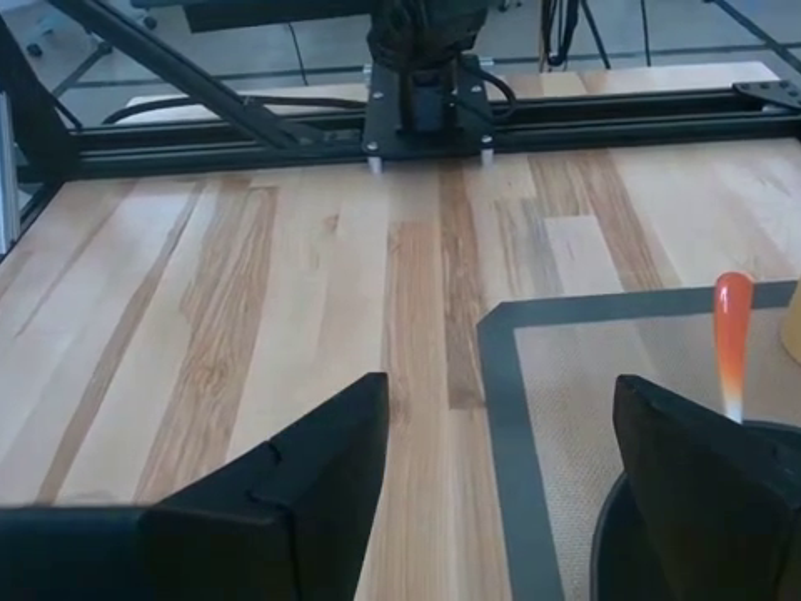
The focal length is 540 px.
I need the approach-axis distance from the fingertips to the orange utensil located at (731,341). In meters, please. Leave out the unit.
0.11

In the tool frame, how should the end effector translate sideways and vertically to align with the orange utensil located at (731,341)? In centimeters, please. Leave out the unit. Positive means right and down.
[+11, +4]

